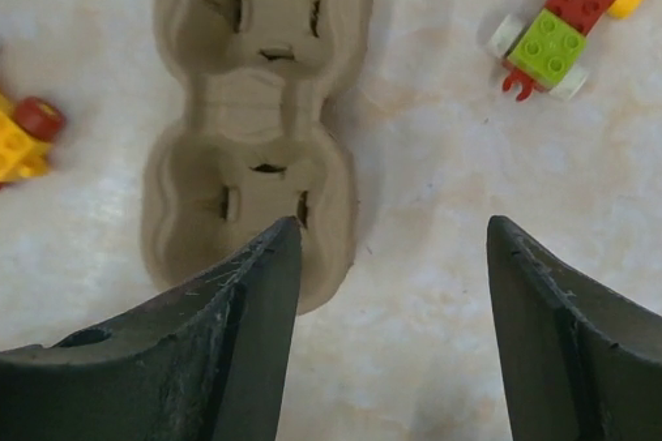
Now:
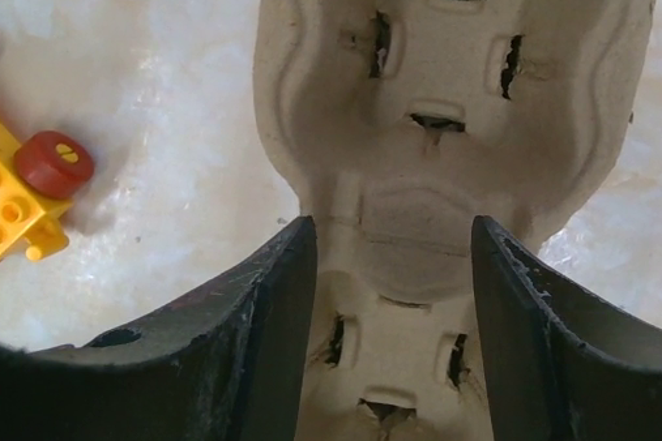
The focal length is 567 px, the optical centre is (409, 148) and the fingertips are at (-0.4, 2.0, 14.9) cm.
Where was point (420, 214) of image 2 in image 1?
[251, 89]
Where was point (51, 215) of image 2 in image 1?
[39, 148]
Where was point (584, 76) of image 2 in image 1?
[334, 4]
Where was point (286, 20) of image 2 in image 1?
out of view
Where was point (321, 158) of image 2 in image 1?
[197, 67]
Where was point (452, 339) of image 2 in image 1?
[299, 194]
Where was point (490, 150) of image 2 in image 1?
[305, 64]
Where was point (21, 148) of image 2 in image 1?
[18, 105]
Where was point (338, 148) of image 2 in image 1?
[210, 65]
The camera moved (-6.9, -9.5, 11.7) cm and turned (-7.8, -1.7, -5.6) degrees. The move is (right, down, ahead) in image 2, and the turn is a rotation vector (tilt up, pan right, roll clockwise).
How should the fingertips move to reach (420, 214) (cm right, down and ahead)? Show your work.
Match in image 1: (251, 89)
Lens distortion: small
Without the rotation = (251, 89) rotated by (7.8, 1.7, 5.6) degrees = (276, -5)
Shift in y = -5 − 214 = -219 px
Pixels from centre = -5 − 148 = -153 px
Depth = (focal length × move down − pixels from centre × move ahead) / shift = (567 × (-9.5) − (-153) × 11.7) / (-219) = (-5386.5 − (-1790.1)) / (-219) = -3596.4 / (-219) = 16.4 cm
Right of the camera = (x − centre x) × depth / focal length = (420 − 409) × 16.4 / 567 = 0.3 cm
Down from the camera = (y − centre y) × depth / focal length = (214 − 148) × 16.4 / 567 = 1.9 cm
From the fingertips = (right, down, depth) − fingertips = (0.3, 1.9, 16.4) − (-0.4, 2.0, 14.9) = (0.7, -0.1, 1.5) cm
Would the fingertips close on that exact spot? maybe
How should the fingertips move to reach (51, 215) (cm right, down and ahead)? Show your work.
Match in image 1: (39, 148)
Lens distortion: small
Without the rotation = (39, 148) rotated by (7.8, 1.7, 5.6) degrees = (63, 36)
Shift in y = 36 − 215 = -179 px
Pixels from centre = 36 − 148 = -112 px
Depth = (focal length × move down − pixels from centre × move ahead) / shift = (567 × (-9.5) − (-112) × 11.7) / (-179) = (-5386.5 − (-1310.4)) / (-179) = -4076.1 / (-179) = 22.8 cm
Right of the camera ≈ -14.6 cm
Down from the camera ≈ 2.7 cm
From the fingertips = (right, down, depth) − fingertips = (-14.6, 2.7, 22.8) − (-0.4, 2.0, 14.9) = (-14.2, 0.7, 7.9) cm
Would the fingertips close on that exact spot? no
